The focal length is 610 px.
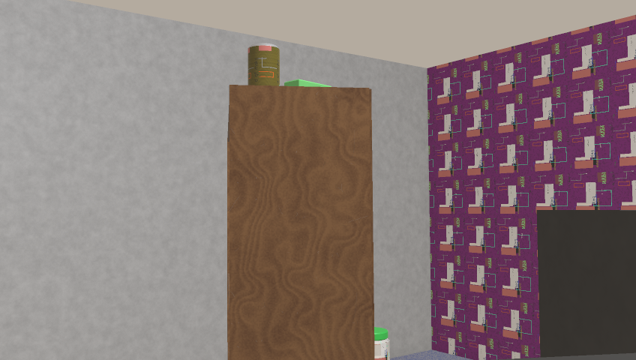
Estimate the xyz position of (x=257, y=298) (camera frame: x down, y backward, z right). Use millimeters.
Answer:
(130, -671, -66)

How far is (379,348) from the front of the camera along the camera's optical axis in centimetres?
116.0

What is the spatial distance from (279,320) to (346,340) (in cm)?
8.0

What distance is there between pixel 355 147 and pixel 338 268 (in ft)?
0.456

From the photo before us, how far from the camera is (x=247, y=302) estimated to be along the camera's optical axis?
0.669 meters

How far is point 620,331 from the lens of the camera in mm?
1081

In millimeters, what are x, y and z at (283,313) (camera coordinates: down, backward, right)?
(147, -674, -39)

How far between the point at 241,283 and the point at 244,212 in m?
0.077

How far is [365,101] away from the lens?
700 mm

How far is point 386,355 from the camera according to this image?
3.838 ft

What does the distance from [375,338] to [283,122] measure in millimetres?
620

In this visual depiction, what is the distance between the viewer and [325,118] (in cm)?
69.2

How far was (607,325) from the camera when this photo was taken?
1.120 meters

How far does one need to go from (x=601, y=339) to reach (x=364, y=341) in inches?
26.18

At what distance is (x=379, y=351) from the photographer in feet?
3.807

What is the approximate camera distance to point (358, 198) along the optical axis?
69.4 centimetres

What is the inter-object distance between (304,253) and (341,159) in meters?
0.114

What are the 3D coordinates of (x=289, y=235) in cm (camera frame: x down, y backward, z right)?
(6.2, -67.9, -3.2)
